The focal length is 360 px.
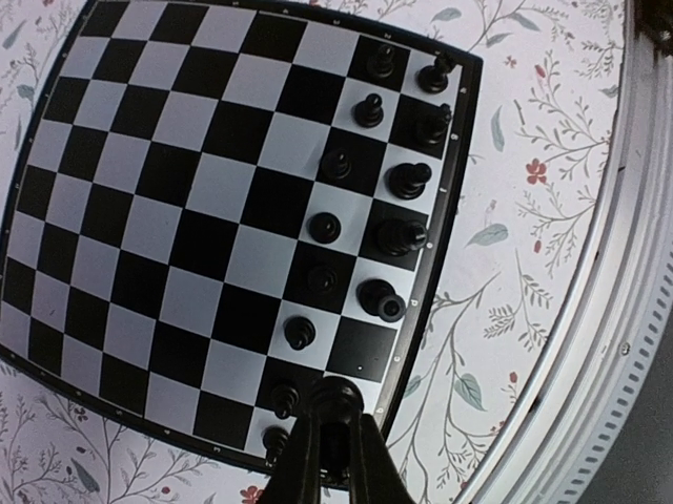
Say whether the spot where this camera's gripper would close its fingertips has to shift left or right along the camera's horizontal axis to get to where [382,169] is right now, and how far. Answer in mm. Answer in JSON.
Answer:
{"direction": "right", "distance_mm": 25}

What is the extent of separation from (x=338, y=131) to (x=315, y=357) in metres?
0.120

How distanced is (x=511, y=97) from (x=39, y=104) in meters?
0.321

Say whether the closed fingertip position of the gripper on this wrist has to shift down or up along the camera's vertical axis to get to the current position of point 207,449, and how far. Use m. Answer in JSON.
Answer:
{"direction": "down", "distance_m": 0.068}

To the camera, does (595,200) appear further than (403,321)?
Yes

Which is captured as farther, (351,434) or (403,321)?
(403,321)

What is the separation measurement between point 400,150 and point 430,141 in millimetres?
17

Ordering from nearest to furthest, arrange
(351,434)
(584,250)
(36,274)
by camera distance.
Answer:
(351,434) < (36,274) < (584,250)

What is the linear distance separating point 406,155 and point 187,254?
0.419 ft

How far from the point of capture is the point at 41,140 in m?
0.173

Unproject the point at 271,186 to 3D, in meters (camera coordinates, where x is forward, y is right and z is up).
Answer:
(0.181, -0.032, 0.031)

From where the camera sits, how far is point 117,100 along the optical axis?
6.96 inches

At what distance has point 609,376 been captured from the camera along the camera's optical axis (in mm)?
208

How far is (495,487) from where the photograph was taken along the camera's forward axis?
0.673ft

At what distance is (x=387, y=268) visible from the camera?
184mm

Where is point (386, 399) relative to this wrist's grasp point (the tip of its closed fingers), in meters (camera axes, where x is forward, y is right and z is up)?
(0.091, 0.029, -0.032)

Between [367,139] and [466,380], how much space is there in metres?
0.157

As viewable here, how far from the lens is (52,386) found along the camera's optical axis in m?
0.173

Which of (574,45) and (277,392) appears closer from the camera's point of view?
(277,392)

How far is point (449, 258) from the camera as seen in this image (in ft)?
0.669

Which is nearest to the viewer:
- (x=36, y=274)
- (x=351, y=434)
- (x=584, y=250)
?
(x=351, y=434)

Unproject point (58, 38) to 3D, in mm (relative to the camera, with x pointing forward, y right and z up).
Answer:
(189, -215, 163)

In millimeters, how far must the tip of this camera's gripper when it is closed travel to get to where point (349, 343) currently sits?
90

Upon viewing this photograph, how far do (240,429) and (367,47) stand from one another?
0.756 ft

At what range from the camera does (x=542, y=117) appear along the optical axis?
20.9 centimetres

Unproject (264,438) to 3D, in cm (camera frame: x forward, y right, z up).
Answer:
(17.9, -3.9, -10.7)

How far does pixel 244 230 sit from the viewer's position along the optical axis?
7.11 inches
